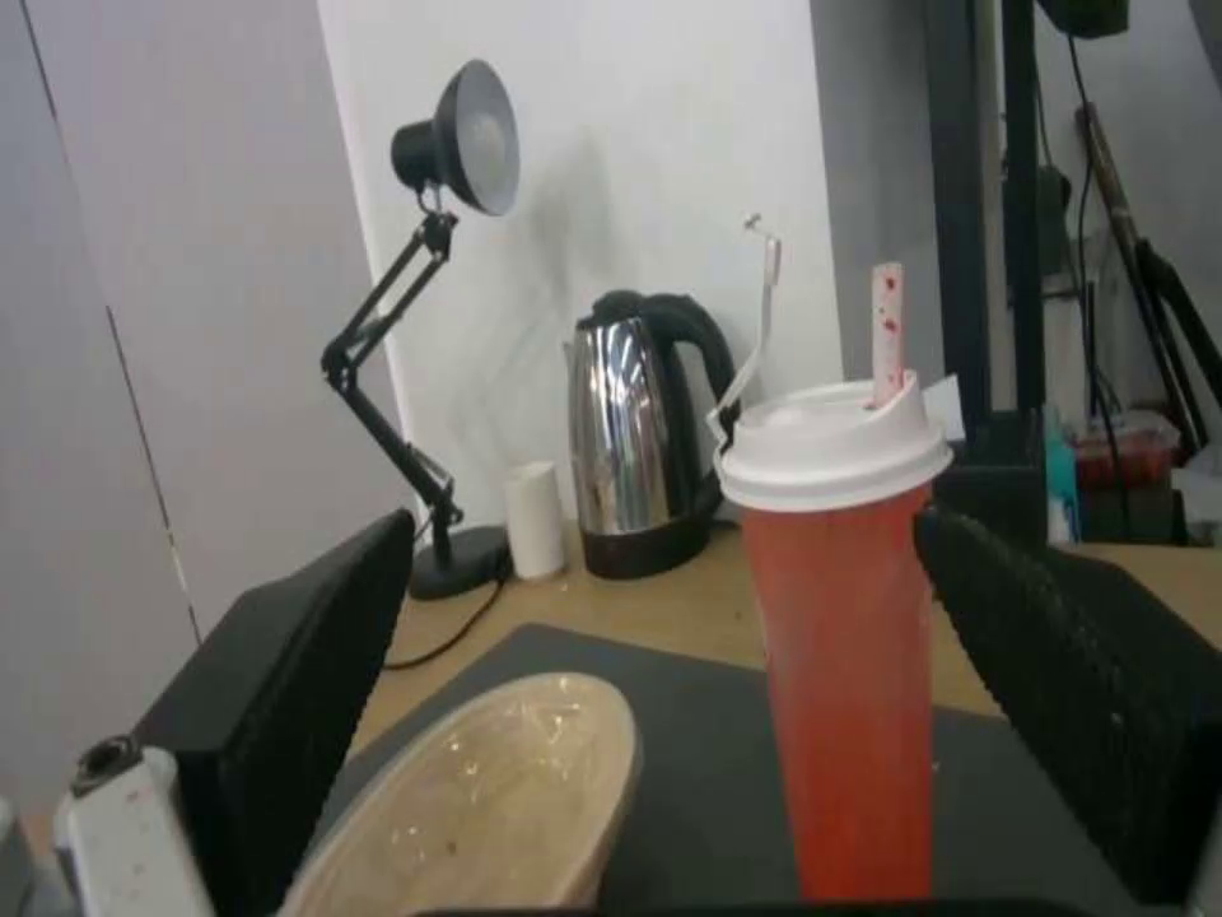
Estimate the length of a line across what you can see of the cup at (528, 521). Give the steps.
True span ≈ 6.7 cm
Opposite edges: (506, 524), (562, 517)
Apparent span = √((562 - 506)² + (524 - 517)²) = 56 px
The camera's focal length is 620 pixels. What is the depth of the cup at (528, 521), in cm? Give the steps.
Depth = focal length × true span / apparent span = 620 × 6.7 / 56 = 74.2 cm
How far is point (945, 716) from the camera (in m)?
0.399
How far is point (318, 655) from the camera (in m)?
0.090
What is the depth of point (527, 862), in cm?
35.0
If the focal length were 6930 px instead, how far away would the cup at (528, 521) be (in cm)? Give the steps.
Depth = focal length × true span / apparent span = 6930 × 6.7 / 56 = 829.1 cm
